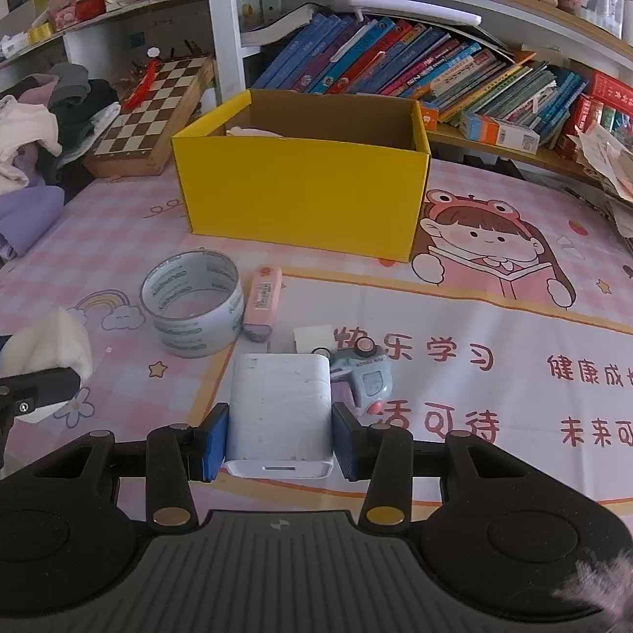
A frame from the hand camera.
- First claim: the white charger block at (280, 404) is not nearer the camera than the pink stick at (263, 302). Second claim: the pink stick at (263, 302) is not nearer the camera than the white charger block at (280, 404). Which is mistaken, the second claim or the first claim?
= the first claim
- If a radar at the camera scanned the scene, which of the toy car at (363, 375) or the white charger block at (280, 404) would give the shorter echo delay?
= the white charger block
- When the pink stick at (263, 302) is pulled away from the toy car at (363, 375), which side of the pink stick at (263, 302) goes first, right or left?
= left
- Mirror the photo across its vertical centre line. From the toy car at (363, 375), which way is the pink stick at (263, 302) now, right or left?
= right
